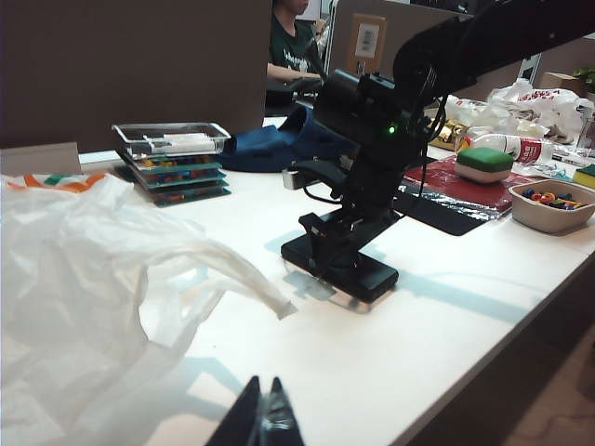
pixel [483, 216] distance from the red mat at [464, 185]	148mm.
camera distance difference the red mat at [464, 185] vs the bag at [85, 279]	612mm.
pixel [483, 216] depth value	734mm.
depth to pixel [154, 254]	246mm.
